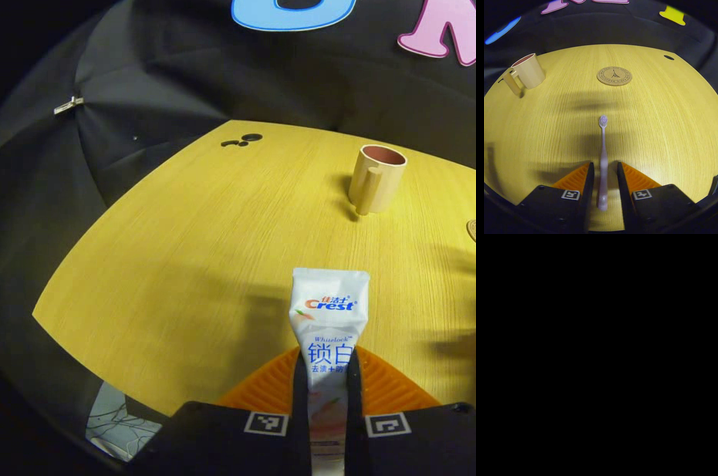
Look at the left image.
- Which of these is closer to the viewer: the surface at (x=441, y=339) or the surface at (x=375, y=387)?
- The surface at (x=375, y=387).
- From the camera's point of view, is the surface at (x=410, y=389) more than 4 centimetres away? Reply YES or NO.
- YES.
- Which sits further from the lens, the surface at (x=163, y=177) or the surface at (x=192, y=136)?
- The surface at (x=192, y=136).
